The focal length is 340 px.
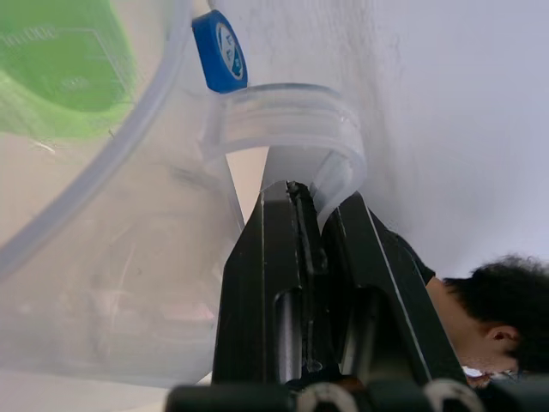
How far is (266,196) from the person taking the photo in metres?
0.07

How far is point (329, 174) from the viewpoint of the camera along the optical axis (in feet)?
0.22

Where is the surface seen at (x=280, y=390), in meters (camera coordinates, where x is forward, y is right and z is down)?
(0.055, 0.001, 0.030)

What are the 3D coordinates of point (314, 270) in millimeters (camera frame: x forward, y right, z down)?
(63, 7, 12)

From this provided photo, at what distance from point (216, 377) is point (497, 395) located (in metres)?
0.05

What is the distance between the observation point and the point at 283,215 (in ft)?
0.22

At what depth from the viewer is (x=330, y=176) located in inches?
2.67

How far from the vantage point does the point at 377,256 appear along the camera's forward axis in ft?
0.20

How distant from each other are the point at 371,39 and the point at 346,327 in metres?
0.63

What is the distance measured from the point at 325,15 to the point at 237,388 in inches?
23.51

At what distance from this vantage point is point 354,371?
0.07 m

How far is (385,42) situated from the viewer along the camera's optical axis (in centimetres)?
58.3

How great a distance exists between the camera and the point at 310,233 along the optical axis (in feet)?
0.22

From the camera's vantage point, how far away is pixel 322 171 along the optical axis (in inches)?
2.76

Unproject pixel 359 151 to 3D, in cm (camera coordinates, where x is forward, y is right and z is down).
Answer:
(6.3, 1.6, -1.0)
